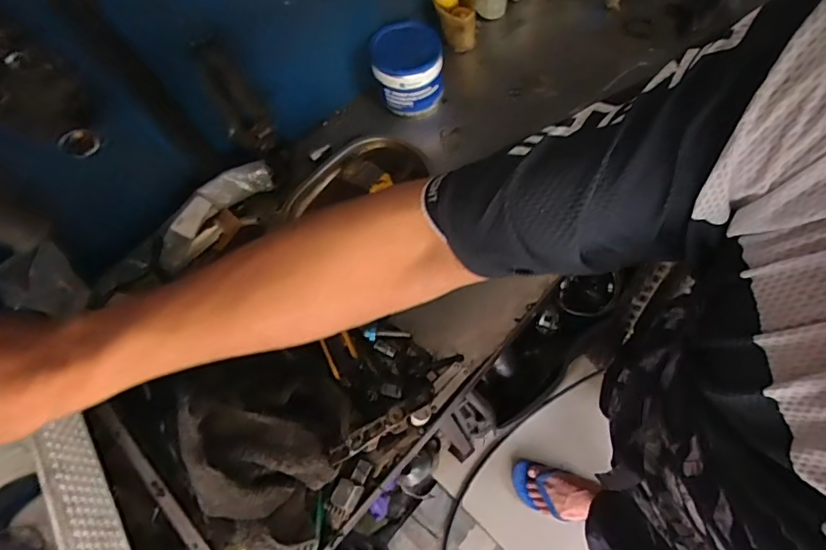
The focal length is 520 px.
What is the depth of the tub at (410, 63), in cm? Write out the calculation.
Endpoints: (407, 20), (407, 117)
Physical span ≈ 14.7 cm
Span in the image = 117 − 20 = 97 px
Distance = focal length × physical span ÷ span in the image = 520 × 14.7 ÷ 97 = 78.8 cm
